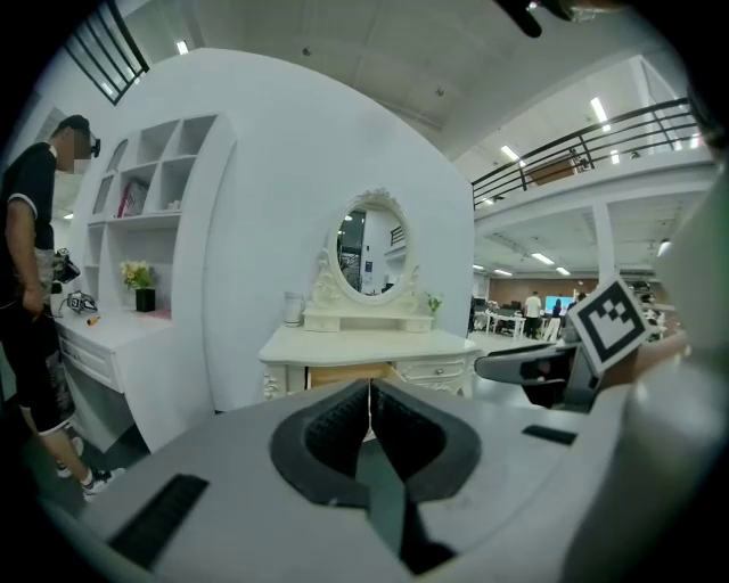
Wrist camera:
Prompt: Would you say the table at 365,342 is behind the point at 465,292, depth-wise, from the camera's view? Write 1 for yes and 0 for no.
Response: 0

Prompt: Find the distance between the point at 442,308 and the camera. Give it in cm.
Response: 120.7 centimeters

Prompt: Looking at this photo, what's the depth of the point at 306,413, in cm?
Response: 6.3 centimeters

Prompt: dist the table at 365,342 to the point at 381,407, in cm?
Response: 66.7 centimeters

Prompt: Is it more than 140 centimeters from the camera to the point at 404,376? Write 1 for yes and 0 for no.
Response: 0

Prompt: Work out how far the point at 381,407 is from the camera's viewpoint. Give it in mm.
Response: 90 millimeters

